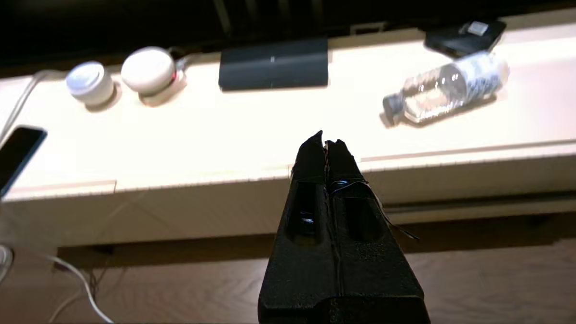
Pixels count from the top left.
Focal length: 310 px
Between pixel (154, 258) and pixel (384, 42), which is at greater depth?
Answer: pixel (154, 258)
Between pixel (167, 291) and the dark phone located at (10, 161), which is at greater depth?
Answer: pixel (167, 291)
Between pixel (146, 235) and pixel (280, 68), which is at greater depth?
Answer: pixel (146, 235)
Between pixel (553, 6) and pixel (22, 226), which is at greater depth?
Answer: pixel (22, 226)
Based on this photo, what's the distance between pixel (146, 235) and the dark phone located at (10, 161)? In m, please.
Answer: 0.311m
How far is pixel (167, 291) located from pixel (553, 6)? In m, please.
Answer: 1.116m
